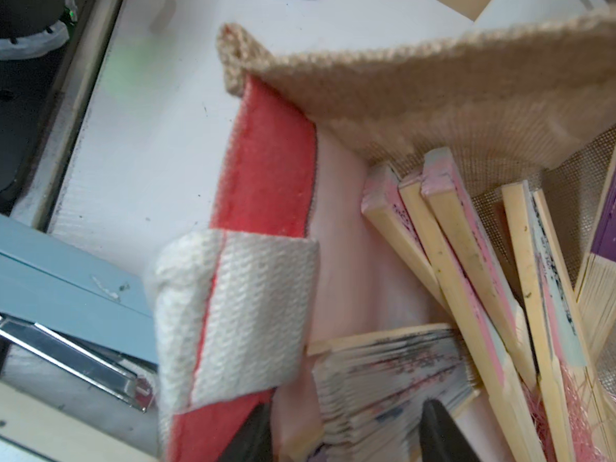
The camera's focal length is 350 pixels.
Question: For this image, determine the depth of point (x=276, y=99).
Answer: approximately 85 millimeters

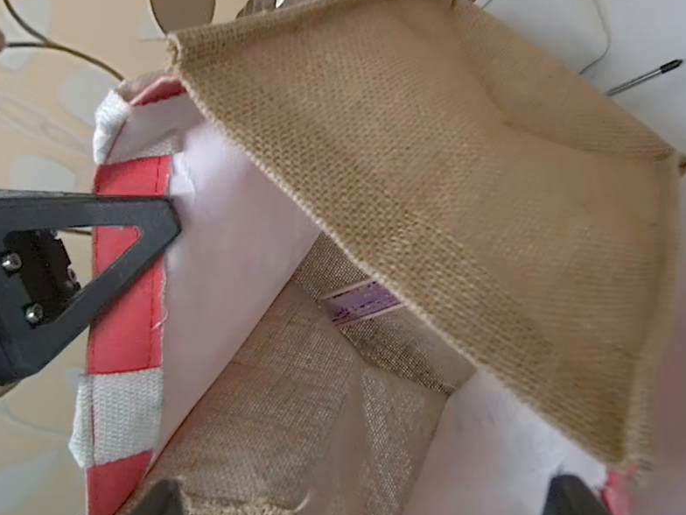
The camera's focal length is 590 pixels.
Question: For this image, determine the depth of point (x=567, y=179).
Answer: approximately 232 millimeters

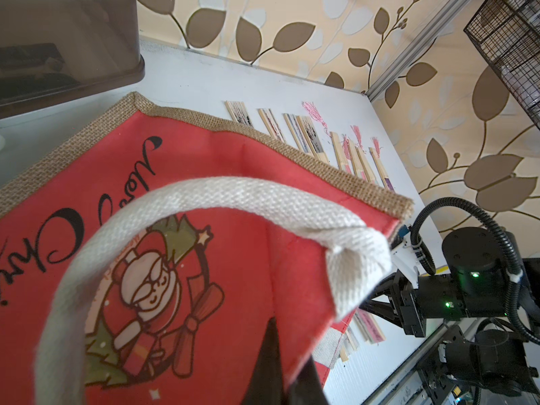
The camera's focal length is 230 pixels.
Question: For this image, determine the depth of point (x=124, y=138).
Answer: approximately 213 millimeters

